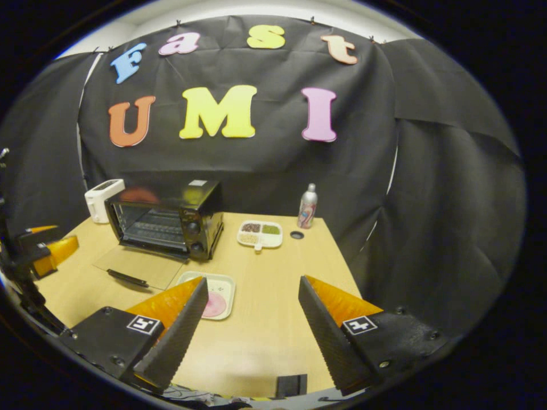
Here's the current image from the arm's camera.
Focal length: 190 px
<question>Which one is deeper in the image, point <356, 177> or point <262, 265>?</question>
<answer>point <356, 177></answer>
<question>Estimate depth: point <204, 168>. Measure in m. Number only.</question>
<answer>0.753</answer>
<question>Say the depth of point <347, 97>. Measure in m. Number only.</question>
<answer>0.634</answer>
